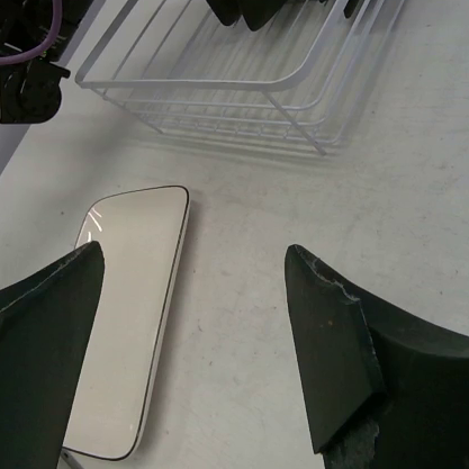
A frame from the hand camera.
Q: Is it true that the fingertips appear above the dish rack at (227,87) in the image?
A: No.
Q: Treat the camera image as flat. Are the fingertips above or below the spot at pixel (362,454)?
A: In the camera image, the fingertips are above the spot at pixel (362,454).
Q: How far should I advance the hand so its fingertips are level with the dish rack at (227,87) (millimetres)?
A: About 207 mm along the axis.
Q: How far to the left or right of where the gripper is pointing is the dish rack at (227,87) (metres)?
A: Just about 0.017 m right.
